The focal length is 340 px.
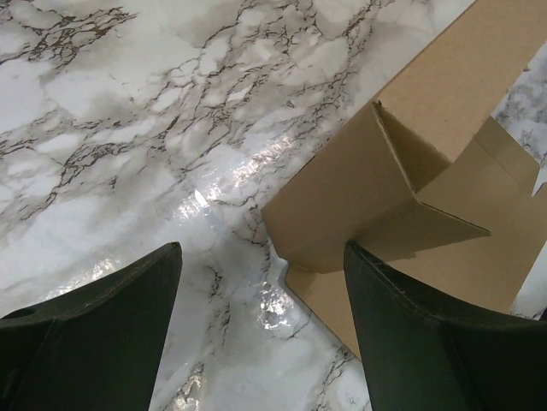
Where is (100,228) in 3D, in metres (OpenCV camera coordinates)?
(-0.098, 0.010, 0.185)

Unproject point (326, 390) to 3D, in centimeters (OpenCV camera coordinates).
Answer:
(3.3, 11.6, 21.3)

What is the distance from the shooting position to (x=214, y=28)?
23.5 cm

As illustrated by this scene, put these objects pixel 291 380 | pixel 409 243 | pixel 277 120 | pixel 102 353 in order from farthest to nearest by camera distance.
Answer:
pixel 277 120 > pixel 291 380 > pixel 409 243 > pixel 102 353

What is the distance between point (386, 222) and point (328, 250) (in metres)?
0.055

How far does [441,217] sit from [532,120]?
0.333m

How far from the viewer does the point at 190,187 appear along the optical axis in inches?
8.17

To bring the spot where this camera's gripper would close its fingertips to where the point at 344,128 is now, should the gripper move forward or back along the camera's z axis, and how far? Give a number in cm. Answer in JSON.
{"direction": "back", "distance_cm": 3.2}

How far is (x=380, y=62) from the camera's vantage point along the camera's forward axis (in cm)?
28.6

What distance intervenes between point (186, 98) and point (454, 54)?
16.1 cm

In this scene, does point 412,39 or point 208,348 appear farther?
point 412,39

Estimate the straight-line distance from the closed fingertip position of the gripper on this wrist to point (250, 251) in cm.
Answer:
6.5

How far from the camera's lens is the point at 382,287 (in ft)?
0.323

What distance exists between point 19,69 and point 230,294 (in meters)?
0.176

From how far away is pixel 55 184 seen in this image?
0.182 m

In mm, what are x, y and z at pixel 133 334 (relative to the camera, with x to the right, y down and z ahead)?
(-43, 38, 102)

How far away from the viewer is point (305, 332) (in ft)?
0.708

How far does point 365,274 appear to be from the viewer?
118 millimetres

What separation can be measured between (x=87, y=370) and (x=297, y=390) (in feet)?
0.526

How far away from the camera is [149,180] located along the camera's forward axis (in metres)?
0.200

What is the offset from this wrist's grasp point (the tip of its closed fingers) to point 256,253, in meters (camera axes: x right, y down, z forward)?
(-0.006, 0.009, 0.065)

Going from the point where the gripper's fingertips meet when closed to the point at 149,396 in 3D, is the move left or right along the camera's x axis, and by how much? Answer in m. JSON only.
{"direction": "left", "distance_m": 0.037}

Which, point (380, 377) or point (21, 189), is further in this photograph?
point (21, 189)

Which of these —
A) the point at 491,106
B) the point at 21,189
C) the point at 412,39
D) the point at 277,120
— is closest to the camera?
the point at 491,106

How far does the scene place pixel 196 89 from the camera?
0.221m

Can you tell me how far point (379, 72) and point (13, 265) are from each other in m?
0.289

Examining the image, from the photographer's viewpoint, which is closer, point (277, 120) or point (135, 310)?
point (135, 310)
